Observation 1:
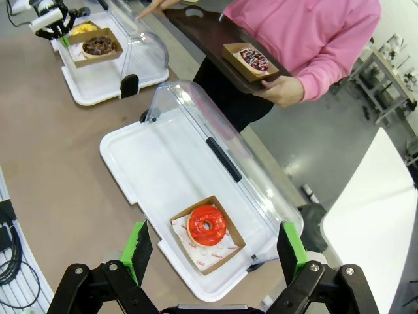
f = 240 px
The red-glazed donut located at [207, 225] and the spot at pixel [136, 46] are 46 cm apart.
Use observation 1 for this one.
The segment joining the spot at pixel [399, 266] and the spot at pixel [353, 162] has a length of 213 cm.
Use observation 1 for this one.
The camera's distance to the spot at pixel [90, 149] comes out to 53 cm.
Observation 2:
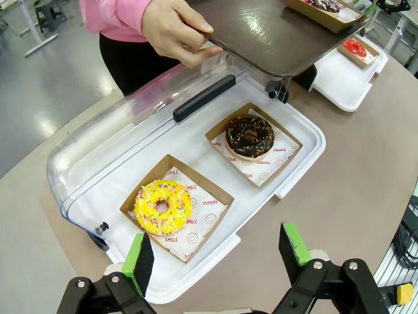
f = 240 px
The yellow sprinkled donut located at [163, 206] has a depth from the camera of 38 cm.
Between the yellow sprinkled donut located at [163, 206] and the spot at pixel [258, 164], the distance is 19 cm.
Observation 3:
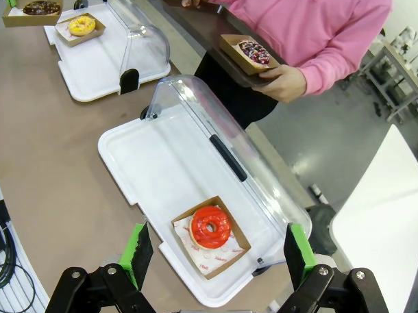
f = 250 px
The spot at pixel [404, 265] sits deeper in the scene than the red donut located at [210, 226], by 24 cm.
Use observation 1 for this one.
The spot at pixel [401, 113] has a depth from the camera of 484 cm.
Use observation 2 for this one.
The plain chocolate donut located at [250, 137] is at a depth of 43 cm.
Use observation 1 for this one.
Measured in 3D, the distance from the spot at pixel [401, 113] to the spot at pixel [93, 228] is 718 cm.
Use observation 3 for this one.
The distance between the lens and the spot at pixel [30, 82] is 54 cm.
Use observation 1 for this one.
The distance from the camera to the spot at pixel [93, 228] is 45 cm.
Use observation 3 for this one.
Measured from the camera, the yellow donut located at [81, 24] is 66 cm away.
